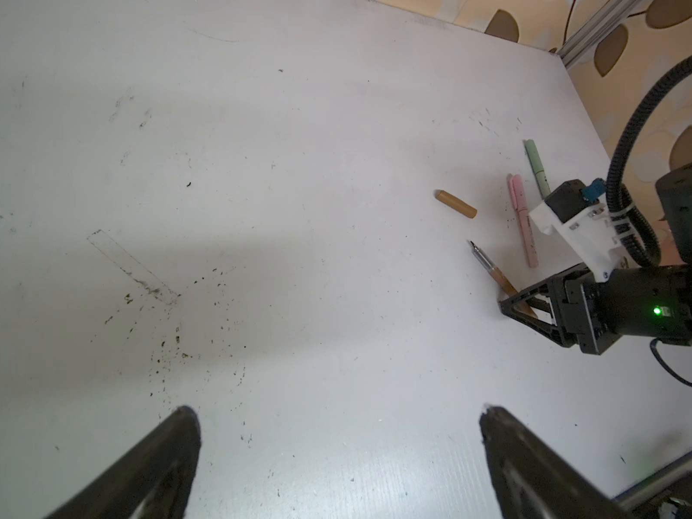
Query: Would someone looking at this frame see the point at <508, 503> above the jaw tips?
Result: No.
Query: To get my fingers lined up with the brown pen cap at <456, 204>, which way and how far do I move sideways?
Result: Right: 15.3 cm.
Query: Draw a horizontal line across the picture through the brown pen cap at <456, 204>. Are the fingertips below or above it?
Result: Below.
